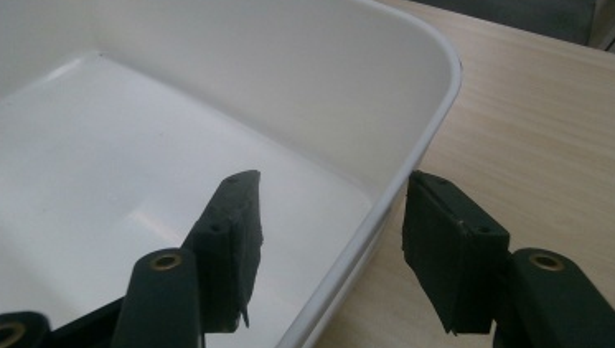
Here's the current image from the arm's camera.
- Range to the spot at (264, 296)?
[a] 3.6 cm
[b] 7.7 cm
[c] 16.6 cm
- c
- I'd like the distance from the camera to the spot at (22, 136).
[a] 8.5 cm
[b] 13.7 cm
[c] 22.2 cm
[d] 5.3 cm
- c
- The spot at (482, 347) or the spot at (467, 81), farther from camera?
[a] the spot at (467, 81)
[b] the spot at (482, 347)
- a
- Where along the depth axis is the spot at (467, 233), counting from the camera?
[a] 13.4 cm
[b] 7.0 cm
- b
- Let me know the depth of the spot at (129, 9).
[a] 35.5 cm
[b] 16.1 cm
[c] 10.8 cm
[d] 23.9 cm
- d
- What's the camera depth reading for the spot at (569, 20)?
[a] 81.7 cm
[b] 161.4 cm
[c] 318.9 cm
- b
